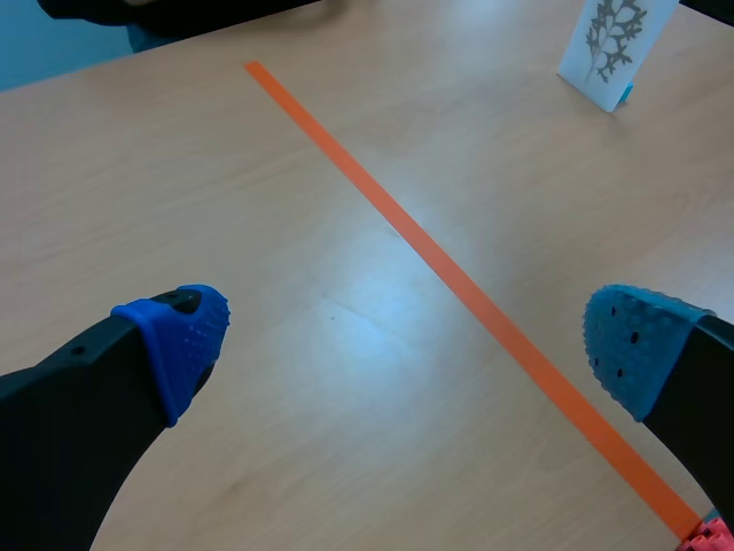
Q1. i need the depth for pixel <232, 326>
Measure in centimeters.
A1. 33.4 cm.

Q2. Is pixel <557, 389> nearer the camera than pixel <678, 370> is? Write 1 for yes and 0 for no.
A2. 0

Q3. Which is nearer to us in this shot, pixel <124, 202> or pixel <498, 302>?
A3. Pixel <498, 302>.

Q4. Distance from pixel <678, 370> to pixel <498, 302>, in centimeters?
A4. 27.2 cm.

